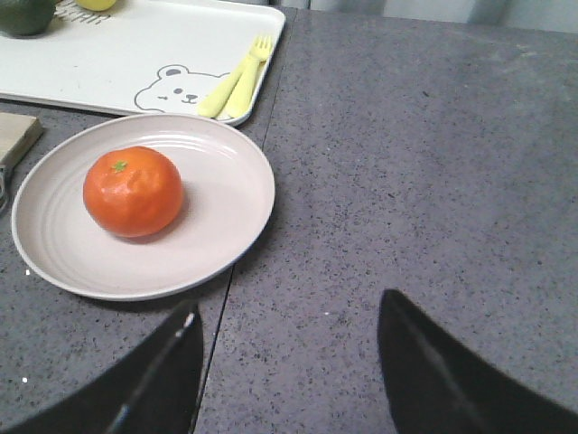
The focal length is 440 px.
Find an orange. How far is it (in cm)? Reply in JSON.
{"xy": [133, 193], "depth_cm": 32.4}
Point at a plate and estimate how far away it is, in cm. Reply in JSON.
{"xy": [226, 172], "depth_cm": 40.1}
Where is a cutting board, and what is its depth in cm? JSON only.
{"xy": [141, 56], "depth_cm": 55.1}
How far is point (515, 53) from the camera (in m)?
0.57
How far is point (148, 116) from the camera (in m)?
0.43
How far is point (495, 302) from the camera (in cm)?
31.9
